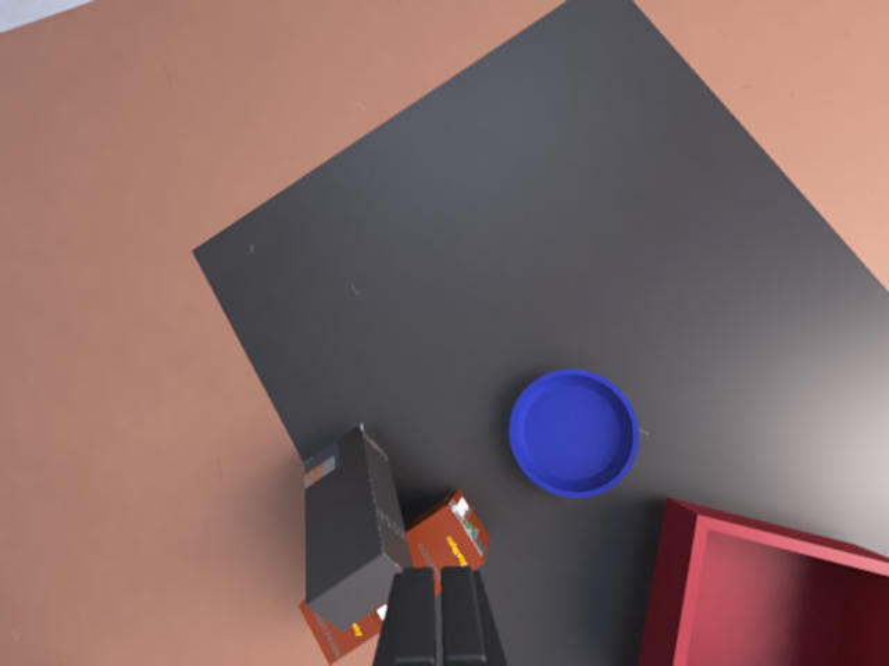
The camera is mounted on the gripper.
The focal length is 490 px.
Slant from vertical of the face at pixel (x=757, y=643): 90 deg
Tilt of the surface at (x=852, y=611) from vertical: 0 deg
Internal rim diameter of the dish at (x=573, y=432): 7 centimetres
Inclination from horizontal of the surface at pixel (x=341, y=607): 41 deg
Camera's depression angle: 78 deg
